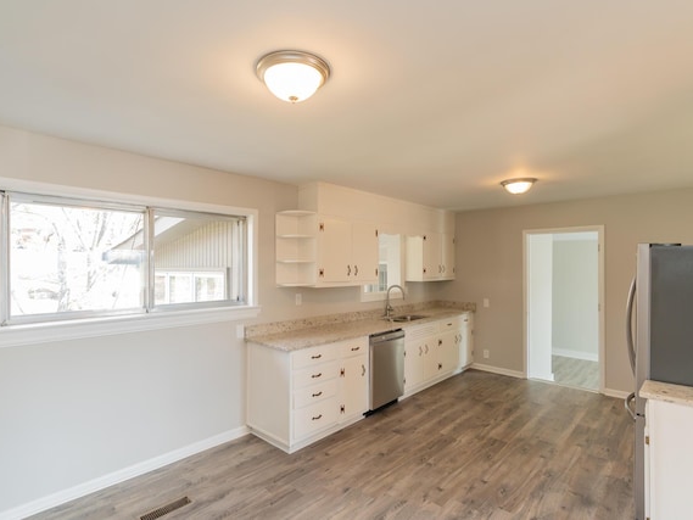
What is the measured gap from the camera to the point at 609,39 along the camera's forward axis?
4.76 ft

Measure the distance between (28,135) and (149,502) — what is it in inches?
101

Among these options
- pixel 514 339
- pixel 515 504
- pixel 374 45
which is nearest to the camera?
pixel 374 45

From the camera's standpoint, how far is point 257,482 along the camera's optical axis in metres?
2.69

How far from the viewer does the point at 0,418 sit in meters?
2.21

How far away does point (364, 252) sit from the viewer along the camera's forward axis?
428 cm

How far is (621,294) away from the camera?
4.50m

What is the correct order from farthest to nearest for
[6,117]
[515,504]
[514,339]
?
[514,339] > [515,504] > [6,117]

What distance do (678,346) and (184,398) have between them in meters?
3.35

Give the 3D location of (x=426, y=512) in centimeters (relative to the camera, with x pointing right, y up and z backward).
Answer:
(52, -163, -239)

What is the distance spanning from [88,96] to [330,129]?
4.38 feet

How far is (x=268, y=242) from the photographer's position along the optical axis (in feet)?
12.1

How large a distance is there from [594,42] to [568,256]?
6.54 meters

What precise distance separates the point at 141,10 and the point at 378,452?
330 centimetres

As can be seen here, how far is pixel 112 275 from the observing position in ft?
9.11

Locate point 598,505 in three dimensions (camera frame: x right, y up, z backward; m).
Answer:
(1.67, -1.63, -2.49)

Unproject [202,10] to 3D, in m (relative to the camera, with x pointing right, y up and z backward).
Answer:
(-0.50, 0.86, -1.25)

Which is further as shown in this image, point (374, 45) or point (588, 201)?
point (588, 201)

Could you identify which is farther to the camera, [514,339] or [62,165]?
[514,339]

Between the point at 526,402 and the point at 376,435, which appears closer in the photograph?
the point at 376,435

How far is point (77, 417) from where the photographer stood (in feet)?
8.17

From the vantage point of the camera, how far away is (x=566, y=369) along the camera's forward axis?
20.3 ft

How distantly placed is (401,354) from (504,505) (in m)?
1.92
